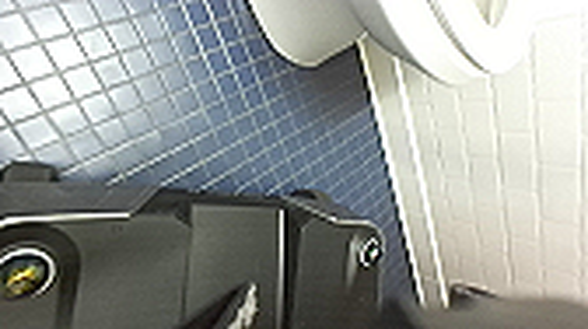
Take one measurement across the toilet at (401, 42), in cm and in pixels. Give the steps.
Real span ≈ 49.9 cm
Edge pixels: (274, 42), (526, 42)
Span in the image = 526 - 274 = 252 px
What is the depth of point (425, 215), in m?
1.065
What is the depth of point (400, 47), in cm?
47.1
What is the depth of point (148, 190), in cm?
47.2
